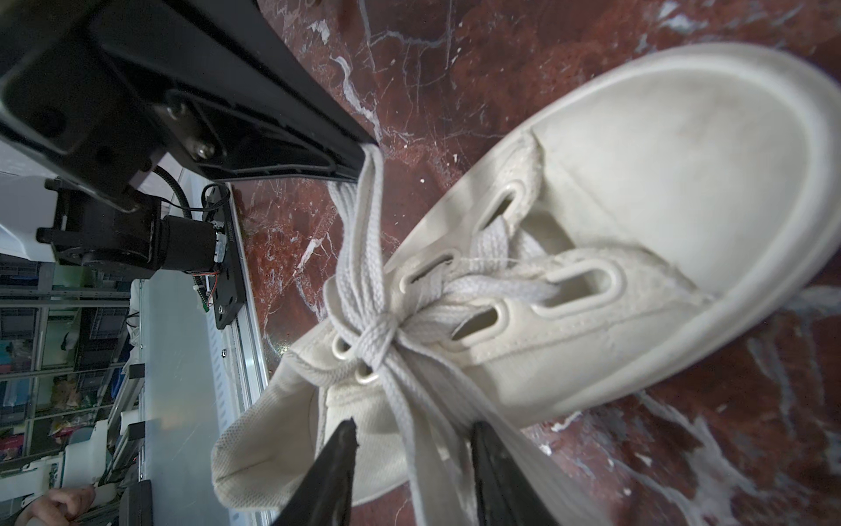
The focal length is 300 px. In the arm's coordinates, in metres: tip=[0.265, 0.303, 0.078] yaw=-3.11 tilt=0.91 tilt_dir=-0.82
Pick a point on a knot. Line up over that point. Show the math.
Knot: at (372, 346)
Where the gripper would land: (497, 393)
Gap right in the picture ≈ -0.001 m
Gap up in the picture ≈ 0.027 m
Picture right, in the arm's axes = (cos(yaw), sin(yaw)) = (cos(-3.11), sin(-3.11)) = (-1.000, -0.032)
Picture up, in the arm's axes = (-sin(yaw), cos(yaw)) = (0.032, -1.000)
Move = gap right · picture right + gap up · picture up = -0.001 · (-1.000, -0.032) + 0.027 · (0.032, -1.000) = (0.002, -0.027) m
Target = tip + move = (0.265, 0.303) + (0.002, -0.027) = (0.267, 0.276) m
Length of the move = √(0.002² + (-0.027)²) = 0.027 m
Lined up before the move (within 0.02 m)? 0.027 ≥ 0.02, so no
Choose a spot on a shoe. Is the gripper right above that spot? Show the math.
Shoe: at (658, 198)
Where the gripper would land: (497, 393)
Gap right in the picture ≈ 0.069 m
Gap up in the picture ≈ 0.062 m
Picture right, in the arm's axes = (cos(yaw), sin(yaw)) = (cos(-3.11), sin(-3.11)) = (-1.000, -0.032)
Picture up, in the arm's axes = (-sin(yaw), cos(yaw)) = (0.032, -1.000)
Move = gap right · picture right + gap up · picture up = 0.069 · (-1.000, -0.032) + 0.062 · (0.032, -1.000) = (-0.067, -0.064) m
Target = tip + move = (0.265, 0.303) + (-0.067, -0.064) = (0.198, 0.239) m
Length of the move = √((-0.067)² + (-0.064)²) = 0.093 m
Lined up (within 0.02 m)? 0.093 ≥ 0.02, so no
